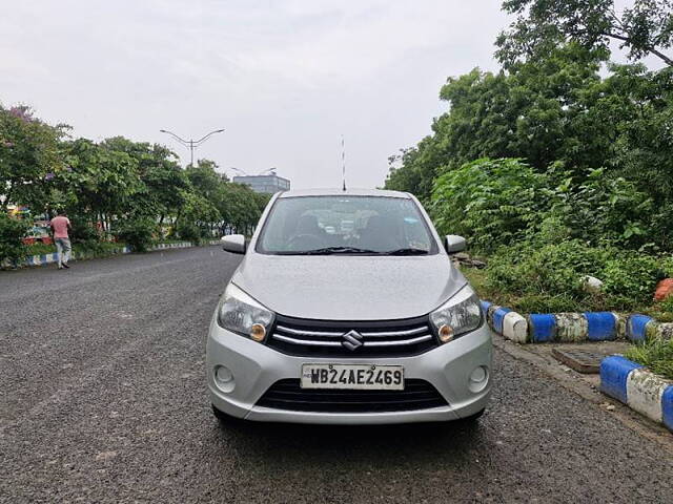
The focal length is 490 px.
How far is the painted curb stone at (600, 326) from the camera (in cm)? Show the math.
Opposite edges: (587, 326), (616, 326)
Actual size ≈ 28.0 cm
Apparent size = 616 - 587 = 29 px
Depth = focal length · actual size / apparent size = 490 · 28.0 / 29 = 473.1 cm
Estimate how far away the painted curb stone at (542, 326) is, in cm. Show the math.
Opposite edges: (542, 313), (542, 342)
Actual size ≈ 27.7 cm
Apparent size = 342 - 313 = 29 px
Depth = focal length · actual size / apparent size = 490 · 27.7 / 29 = 468.0 cm
